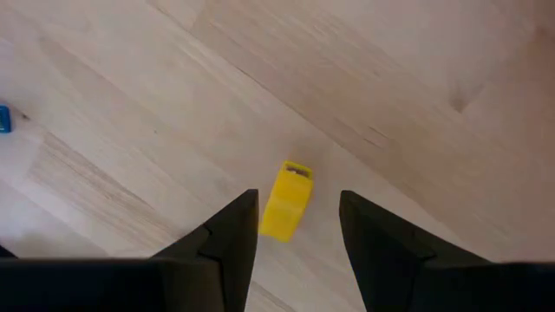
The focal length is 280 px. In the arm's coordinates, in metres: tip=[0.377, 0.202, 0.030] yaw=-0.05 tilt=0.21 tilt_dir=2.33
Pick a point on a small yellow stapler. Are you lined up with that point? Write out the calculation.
Small yellow stapler: pixel (286, 201)
Where the gripper would land: (305, 188)
Offset right in the picture ≈ -0.009 m
Offset up in the picture ≈ -0.006 m
Picture right, in the arm's axes = (cos(yaw), sin(yaw)) = (cos(-0.05), sin(-0.05)) = (0.999, -0.050)
Picture up, in the arm's axes = (-sin(yaw), cos(yaw)) = (0.050, 0.999)
Move = offset right * picture right + offset up * picture up = -0.009 * (0.999, -0.050) + (-0.006) * (0.050, 0.999) = (-0.009, -0.006) m
Target = tip + move = (0.377, 0.202) + (-0.009, -0.006) = (0.368, 0.196) m
Distance to move = sqrt((-0.009)^2 + (-0.006)^2) = 0.011 m
Lined up (within 0.02 m)? 0.011 < 0.02, so yes
